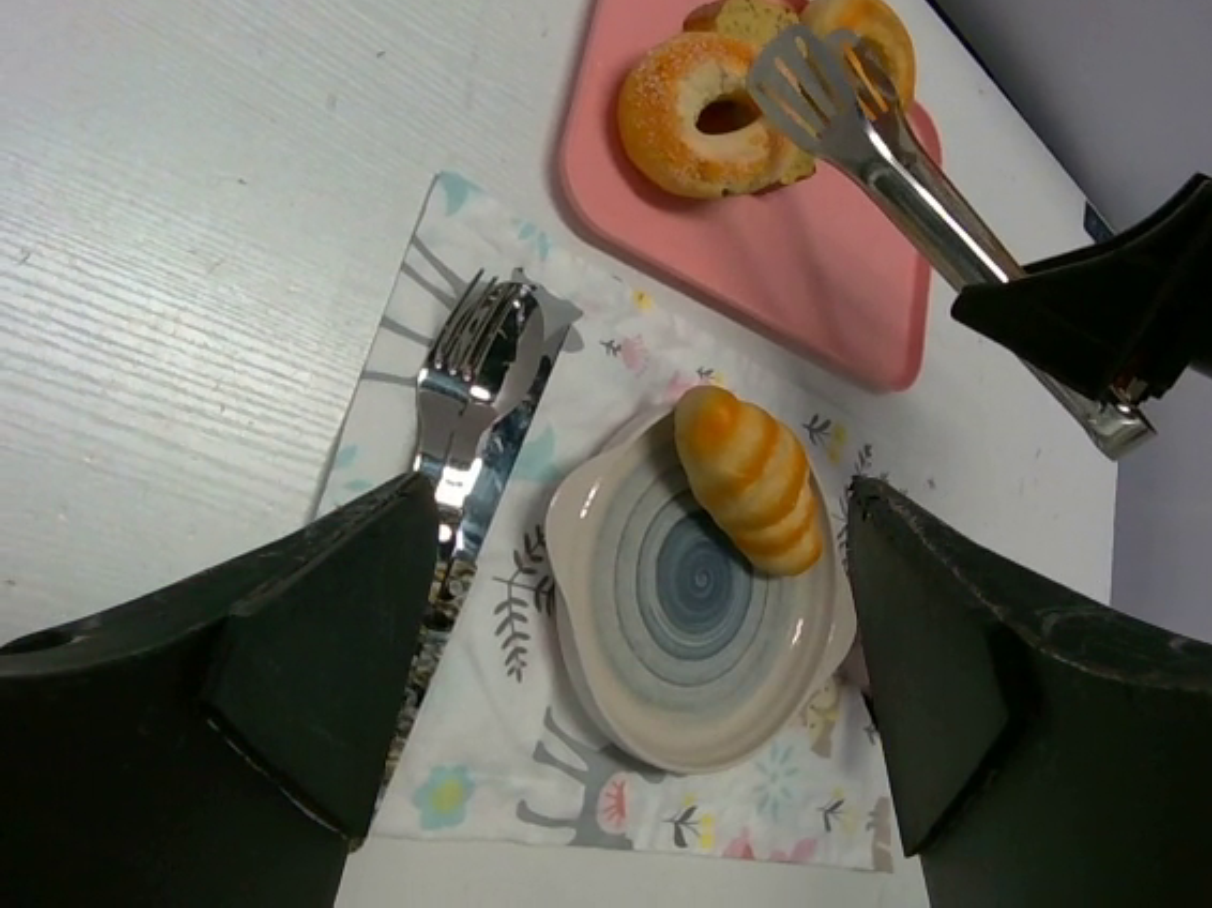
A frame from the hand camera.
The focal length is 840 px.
How long would a straight line from the bread seen at (744,459) to the pink tray seen at (806,264) be in inches? Roughly is fine. Leave out the unit.
7
Ignore everything else; how wide is the bread seen at (744,459) in inches? Roughly is fine. Leave out the unit.
2
Tell me the distance from the camera to the plate seen at (692,652). (in inches) Roughly is fine. Leave out the unit.
17
